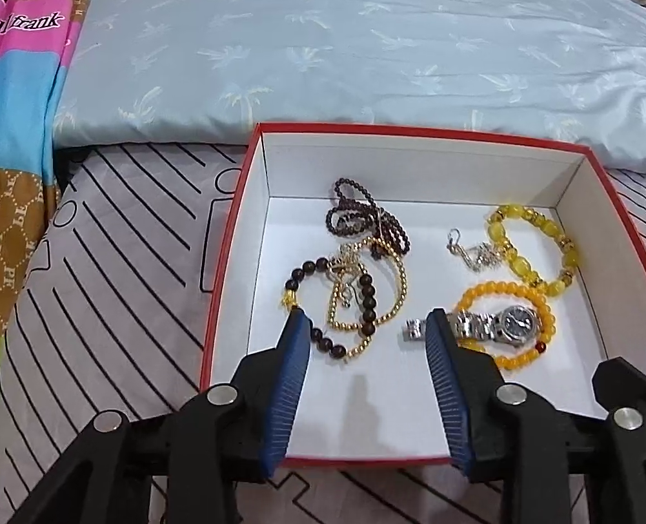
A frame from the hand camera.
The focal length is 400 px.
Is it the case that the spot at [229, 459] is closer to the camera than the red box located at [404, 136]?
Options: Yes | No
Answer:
Yes
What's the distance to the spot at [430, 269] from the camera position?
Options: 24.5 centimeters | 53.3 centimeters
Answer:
24.5 centimeters
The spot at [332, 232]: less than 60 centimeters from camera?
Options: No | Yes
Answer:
Yes
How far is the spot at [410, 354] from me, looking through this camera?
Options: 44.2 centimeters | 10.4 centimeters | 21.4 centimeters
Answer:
21.4 centimeters
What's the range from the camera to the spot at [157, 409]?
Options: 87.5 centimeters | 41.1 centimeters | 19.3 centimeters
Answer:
19.3 centimeters
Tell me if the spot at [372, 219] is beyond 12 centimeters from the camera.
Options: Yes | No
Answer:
Yes
